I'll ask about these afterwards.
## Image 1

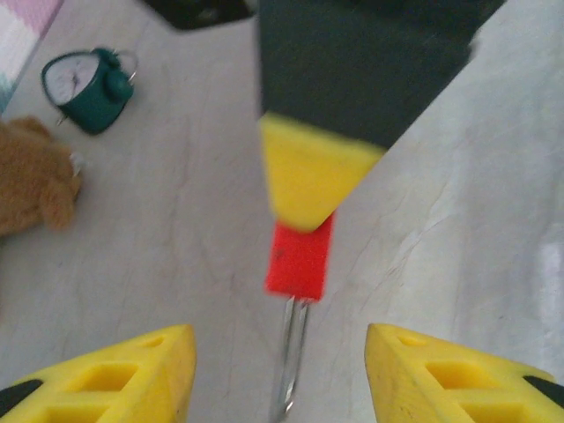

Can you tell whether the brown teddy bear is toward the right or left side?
left

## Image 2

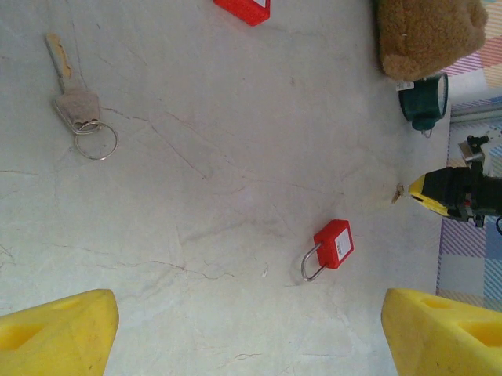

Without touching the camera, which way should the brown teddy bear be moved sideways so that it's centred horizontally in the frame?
left

